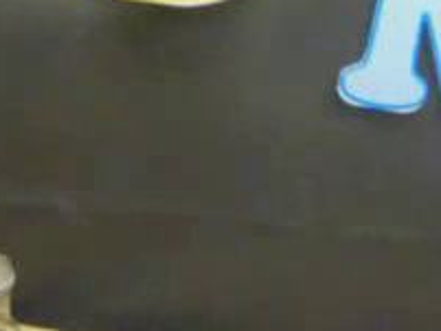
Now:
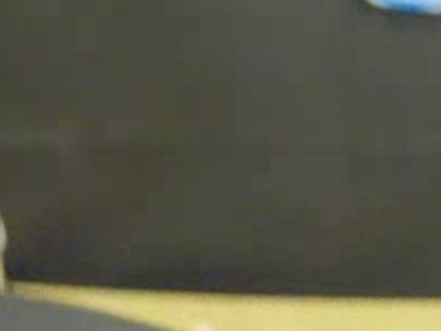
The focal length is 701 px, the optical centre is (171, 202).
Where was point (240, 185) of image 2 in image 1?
[217, 251]
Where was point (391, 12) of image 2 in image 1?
[364, 110]
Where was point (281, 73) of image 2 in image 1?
[261, 158]
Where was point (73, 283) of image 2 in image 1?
[67, 327]
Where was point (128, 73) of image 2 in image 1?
[130, 150]
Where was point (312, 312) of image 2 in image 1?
out of view
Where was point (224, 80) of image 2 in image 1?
[211, 161]
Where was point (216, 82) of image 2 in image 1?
[204, 162]
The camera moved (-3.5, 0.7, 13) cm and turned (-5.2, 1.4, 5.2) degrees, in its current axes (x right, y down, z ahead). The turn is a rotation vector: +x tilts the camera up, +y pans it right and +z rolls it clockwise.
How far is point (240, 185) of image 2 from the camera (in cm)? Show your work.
Match in image 1: (217, 251)
Lens distortion: too large to triangulate
Estimated depth: about 76.4 cm
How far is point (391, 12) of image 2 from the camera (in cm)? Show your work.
Match in image 1: (364, 110)
Lens distortion: too large to triangulate
Estimated depth: about 72.9 cm
